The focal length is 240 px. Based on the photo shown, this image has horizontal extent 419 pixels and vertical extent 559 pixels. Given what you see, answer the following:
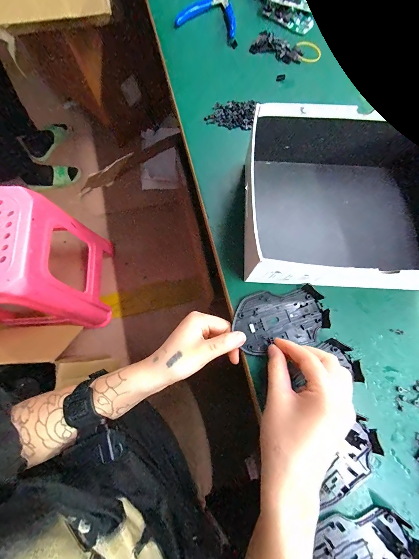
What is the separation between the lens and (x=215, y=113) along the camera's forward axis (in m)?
0.37

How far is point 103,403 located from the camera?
10.77 inches

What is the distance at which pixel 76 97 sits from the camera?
3.541 ft

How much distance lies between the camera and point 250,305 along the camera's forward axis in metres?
0.29

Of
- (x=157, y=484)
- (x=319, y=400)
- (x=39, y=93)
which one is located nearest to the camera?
(x=319, y=400)

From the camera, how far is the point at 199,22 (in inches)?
16.66

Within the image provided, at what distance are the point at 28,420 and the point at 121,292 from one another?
2.717 ft

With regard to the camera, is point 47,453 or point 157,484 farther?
point 157,484

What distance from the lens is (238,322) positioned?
290 mm

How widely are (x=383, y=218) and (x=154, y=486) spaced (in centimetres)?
48.3

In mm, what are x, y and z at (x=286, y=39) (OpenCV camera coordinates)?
(135, -418, 412)

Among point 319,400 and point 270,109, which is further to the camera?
point 270,109

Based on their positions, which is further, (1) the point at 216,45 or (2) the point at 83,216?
(2) the point at 83,216

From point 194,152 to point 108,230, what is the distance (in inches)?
35.71

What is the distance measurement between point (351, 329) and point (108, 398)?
0.984ft

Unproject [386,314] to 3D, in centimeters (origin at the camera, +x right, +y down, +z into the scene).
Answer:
(22.1, 4.4, 29.5)

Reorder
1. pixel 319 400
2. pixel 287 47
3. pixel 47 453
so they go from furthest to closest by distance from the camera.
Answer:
pixel 287 47
pixel 47 453
pixel 319 400

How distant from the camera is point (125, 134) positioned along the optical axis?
4.092 feet

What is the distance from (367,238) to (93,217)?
3.768 ft

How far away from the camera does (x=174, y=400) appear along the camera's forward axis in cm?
40.8

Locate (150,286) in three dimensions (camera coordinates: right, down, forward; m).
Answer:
(-0.275, 0.034, 1.096)

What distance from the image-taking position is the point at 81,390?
0.939 ft

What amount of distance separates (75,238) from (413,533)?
1.29m
